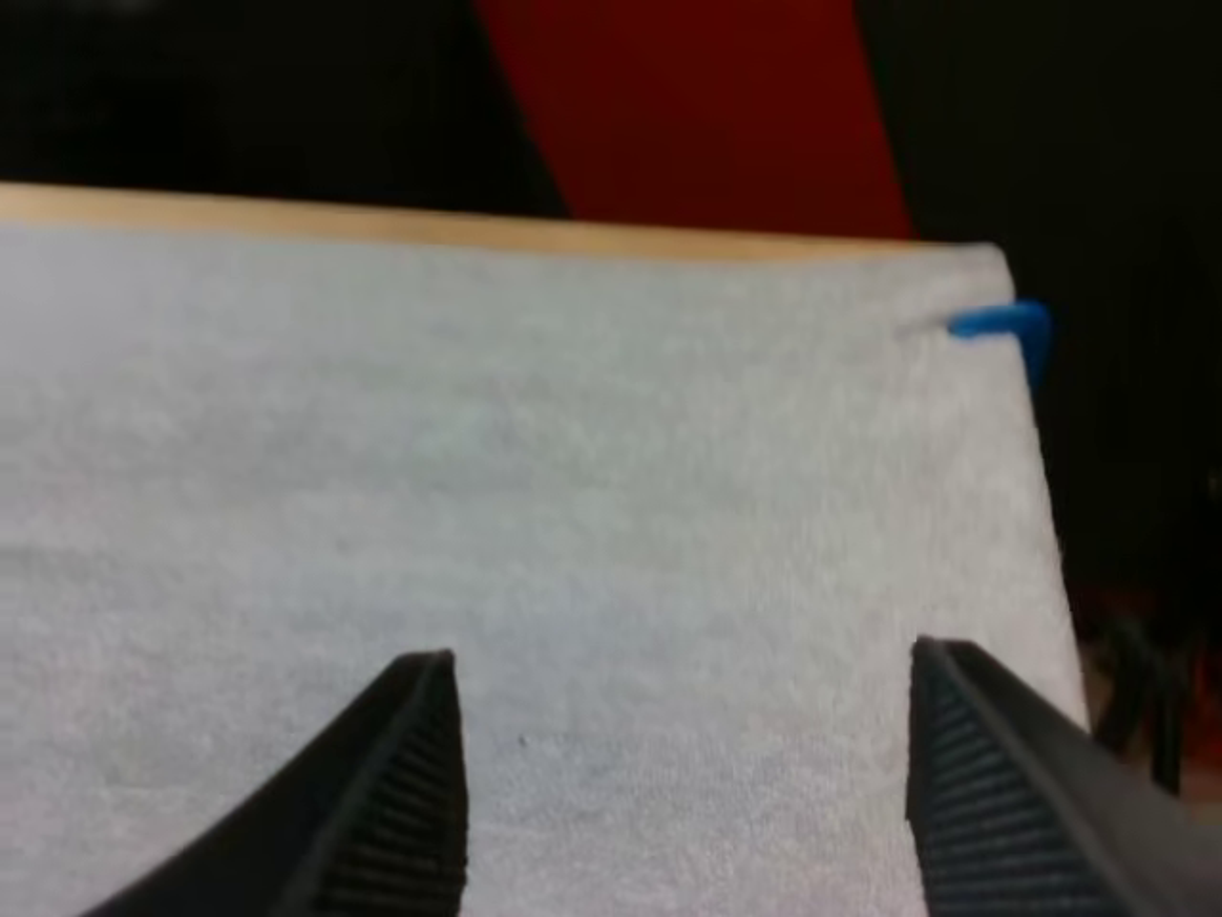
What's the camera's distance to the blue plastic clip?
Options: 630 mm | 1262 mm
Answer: 630 mm
